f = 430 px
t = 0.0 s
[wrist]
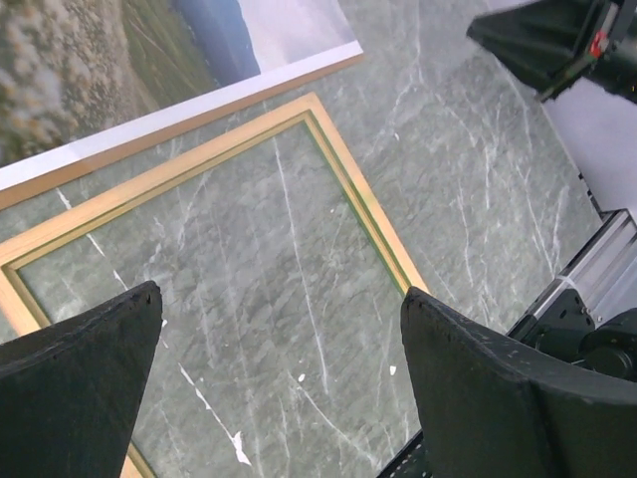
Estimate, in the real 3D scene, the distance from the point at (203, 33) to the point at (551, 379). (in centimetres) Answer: 43.6 centimetres
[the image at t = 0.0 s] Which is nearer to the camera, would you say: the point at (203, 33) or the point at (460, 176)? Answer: the point at (203, 33)
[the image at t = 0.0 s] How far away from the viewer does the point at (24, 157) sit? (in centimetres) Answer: 33.3 centimetres
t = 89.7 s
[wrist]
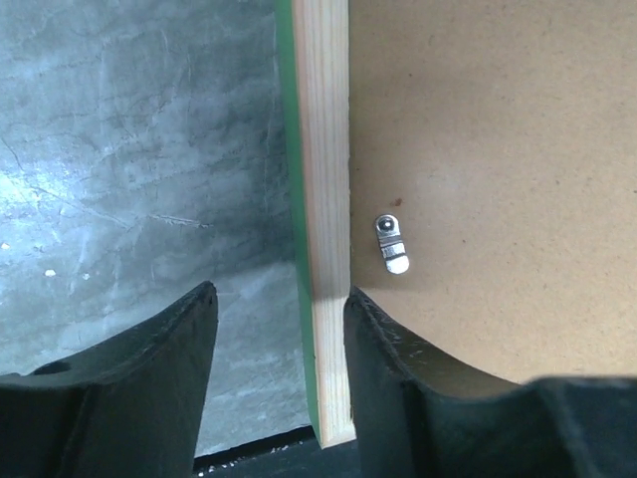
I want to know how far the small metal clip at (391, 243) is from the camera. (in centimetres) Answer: 16.6 centimetres
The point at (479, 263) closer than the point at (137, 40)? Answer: nope
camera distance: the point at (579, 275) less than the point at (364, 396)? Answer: nope
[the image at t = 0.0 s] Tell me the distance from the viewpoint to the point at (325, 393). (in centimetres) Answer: 42.6 centimetres
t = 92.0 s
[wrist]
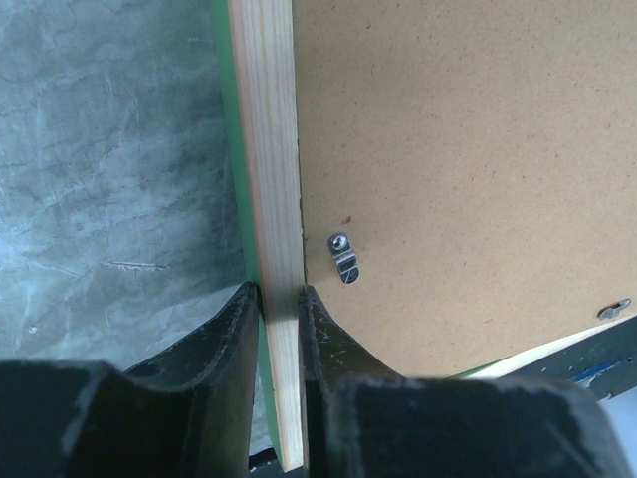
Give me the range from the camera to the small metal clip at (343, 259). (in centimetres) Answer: 15.8 centimetres
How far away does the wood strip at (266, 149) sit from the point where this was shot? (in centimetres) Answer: 11.5 centimetres
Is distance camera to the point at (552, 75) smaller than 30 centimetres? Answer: yep
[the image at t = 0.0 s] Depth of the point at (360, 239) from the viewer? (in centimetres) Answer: 46.8 centimetres
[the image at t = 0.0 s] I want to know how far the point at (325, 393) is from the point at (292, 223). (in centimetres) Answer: 17.3 centimetres
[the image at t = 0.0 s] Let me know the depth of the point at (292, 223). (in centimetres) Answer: 43.4 centimetres
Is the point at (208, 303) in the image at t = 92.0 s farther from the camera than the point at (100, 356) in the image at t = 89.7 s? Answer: yep
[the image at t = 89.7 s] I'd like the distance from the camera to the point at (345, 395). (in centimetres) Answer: 17.0 centimetres
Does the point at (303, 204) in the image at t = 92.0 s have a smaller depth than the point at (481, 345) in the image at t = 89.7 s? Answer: yep
